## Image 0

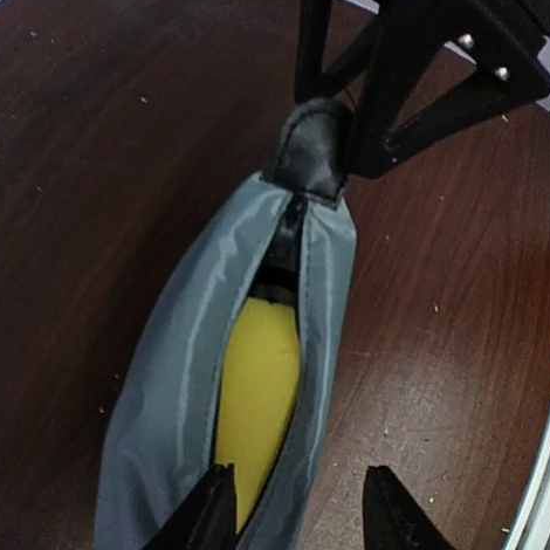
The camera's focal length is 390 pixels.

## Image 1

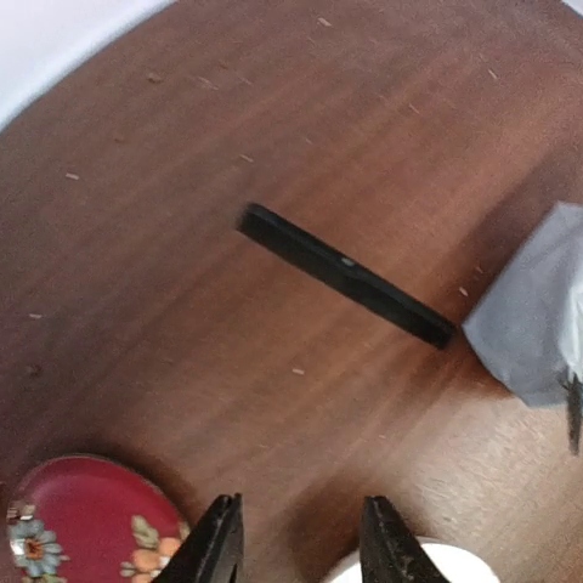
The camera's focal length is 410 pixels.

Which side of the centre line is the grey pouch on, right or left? Right.
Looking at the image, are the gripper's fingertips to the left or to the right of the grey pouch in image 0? Right.
